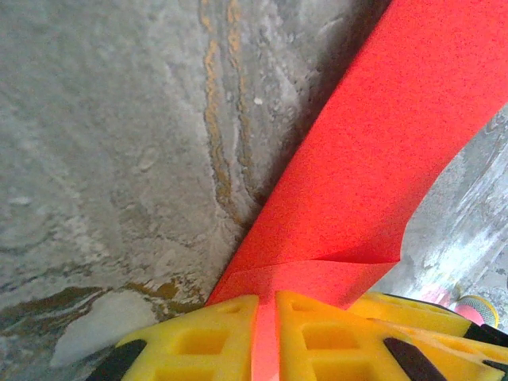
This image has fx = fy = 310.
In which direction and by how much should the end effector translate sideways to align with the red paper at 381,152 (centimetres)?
Right by 3.5 centimetres.
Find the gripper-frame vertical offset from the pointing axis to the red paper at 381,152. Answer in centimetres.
Up by 4.3 centimetres.
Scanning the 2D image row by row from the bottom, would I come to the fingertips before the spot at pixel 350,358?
No.
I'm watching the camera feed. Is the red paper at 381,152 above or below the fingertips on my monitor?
Above.
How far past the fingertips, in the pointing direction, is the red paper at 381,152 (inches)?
0.7 inches.
